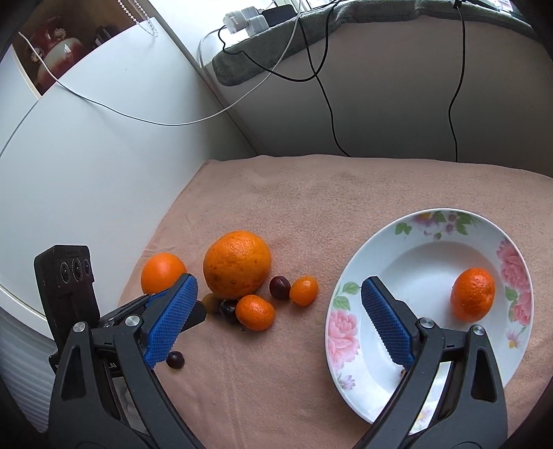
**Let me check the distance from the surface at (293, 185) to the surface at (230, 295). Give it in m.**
0.161 m.

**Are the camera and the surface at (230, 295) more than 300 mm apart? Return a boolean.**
False

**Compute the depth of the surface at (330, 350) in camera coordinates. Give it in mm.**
126 mm.

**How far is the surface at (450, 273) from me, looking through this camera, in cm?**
13.0 cm.

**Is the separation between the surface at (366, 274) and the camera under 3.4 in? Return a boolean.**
False

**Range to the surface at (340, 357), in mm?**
122 mm.

